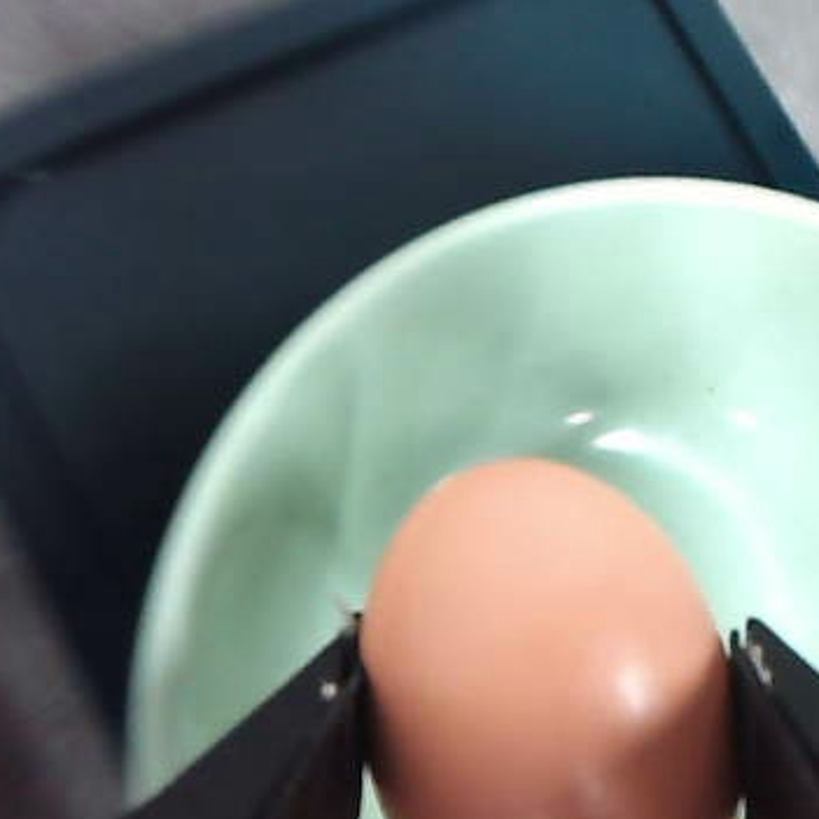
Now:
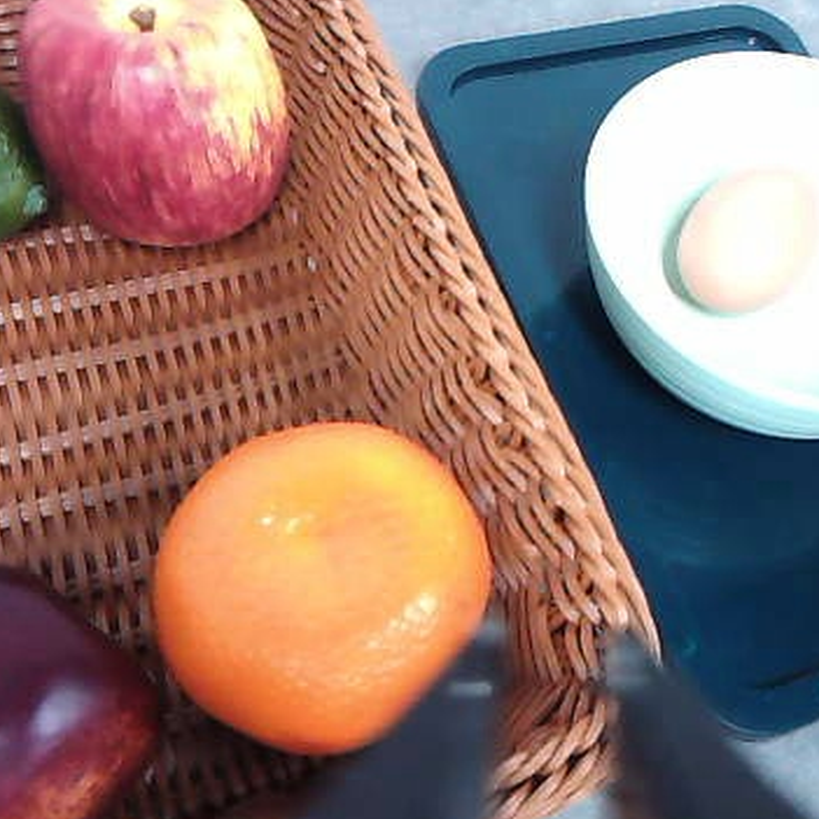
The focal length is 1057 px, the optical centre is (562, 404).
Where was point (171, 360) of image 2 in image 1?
out of view
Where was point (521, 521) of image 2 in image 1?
out of view
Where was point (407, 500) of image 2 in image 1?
out of view
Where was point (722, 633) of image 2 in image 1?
out of view
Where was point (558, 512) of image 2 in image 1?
out of view
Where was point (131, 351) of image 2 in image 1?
out of view
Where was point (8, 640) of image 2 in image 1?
out of view
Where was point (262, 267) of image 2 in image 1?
out of view
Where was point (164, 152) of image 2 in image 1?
out of view
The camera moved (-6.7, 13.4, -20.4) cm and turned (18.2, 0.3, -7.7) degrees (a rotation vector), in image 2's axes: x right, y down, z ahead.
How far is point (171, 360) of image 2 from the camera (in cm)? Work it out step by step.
Match in image 1: out of view, so can't triangulate
Depth ≈ 31.3 cm
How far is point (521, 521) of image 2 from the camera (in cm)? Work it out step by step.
Match in image 1: out of view, so can't triangulate
Depth ≈ 26.6 cm
